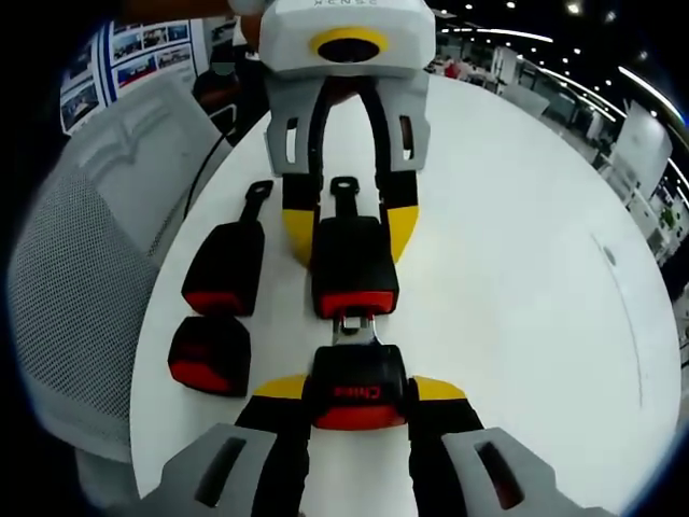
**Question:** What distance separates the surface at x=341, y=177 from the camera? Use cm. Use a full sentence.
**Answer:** From where the picture was taken, the surface at x=341, y=177 is about 22.4 cm away.

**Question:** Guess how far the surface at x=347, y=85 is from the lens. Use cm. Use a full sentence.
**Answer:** The surface at x=347, y=85 has a depth from the camera of 11.0 cm.

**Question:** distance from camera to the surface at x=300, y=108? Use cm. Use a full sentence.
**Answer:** The distance between the lens and the surface at x=300, y=108 is 10.3 cm.

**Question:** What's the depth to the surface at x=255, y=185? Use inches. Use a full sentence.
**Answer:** Seen from the camera, the surface at x=255, y=185 lies at a depth of 8.9 in.

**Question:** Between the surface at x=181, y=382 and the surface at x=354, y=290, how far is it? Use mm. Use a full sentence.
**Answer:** The actual distance between the surface at x=354, y=290 and the surface at x=181, y=382 is close to 128 mm.

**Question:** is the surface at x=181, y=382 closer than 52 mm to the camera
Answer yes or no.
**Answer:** no

